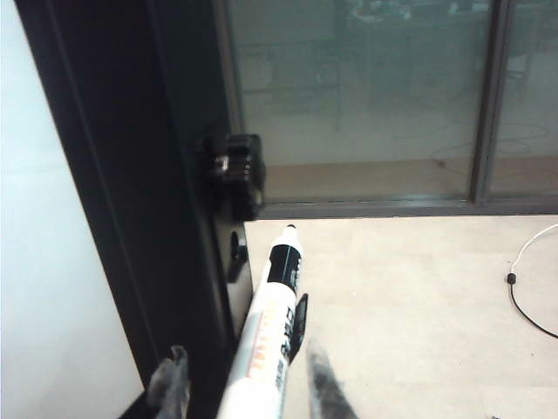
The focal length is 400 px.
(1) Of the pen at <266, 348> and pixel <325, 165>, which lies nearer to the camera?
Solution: The pen at <266, 348>
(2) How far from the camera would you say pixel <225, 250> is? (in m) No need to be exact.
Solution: 0.11 m
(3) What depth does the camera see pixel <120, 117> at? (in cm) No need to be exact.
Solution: 8 cm
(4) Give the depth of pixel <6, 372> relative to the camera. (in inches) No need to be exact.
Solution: 18 in
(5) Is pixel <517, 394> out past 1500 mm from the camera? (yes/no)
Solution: No
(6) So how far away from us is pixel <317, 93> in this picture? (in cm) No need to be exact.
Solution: 168 cm
